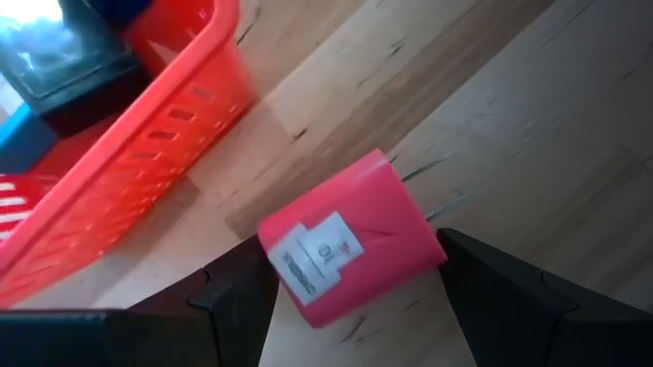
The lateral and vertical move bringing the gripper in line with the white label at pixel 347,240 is 6 mm left and 18 mm up.
